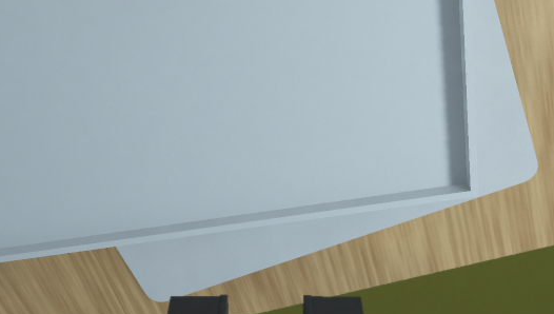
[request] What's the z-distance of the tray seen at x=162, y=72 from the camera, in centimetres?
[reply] 34.2 cm
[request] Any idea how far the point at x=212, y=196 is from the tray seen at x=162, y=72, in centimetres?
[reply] 7.4 cm
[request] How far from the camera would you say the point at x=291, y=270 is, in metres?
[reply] 0.402 m
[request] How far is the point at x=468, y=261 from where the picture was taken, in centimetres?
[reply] 39.9 cm
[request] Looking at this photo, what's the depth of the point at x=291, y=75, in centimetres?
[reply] 34.2 cm
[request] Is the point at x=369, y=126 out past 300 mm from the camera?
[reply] yes
